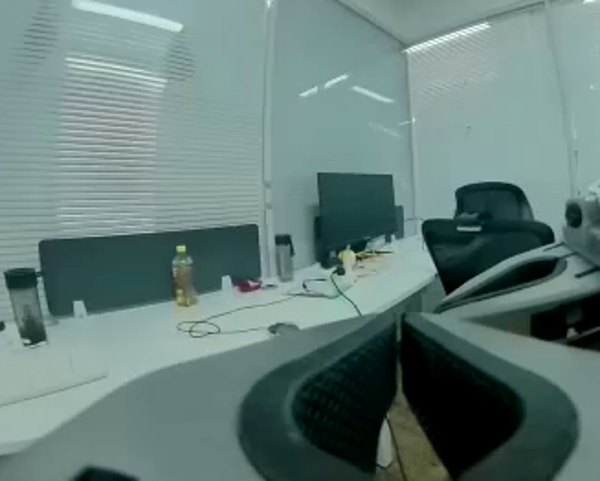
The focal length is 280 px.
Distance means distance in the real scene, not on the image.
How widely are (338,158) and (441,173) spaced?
87.1cm

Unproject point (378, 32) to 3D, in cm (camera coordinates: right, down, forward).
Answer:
(50.7, -156.8, 164.8)

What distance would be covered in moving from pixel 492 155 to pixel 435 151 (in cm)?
45.1

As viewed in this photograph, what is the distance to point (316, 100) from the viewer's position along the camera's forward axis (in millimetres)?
1405

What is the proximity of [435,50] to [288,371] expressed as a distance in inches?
93.94

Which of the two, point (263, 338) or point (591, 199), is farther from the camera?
point (263, 338)

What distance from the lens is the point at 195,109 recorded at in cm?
107.6

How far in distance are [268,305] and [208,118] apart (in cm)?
77.2

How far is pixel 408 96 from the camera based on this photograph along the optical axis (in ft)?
6.255

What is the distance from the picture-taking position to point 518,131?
129.7cm

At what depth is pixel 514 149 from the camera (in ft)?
4.416

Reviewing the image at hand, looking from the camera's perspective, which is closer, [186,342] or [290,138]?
[186,342]

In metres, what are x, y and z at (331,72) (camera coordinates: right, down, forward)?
(0.135, -0.982, 1.443)

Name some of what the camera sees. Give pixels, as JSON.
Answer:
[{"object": "mouse", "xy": [285, 327]}]

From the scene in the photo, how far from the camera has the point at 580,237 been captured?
0.122 meters

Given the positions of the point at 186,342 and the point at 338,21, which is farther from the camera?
the point at 338,21

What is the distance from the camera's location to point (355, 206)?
143.8 cm

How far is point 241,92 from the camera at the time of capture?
46.10 inches
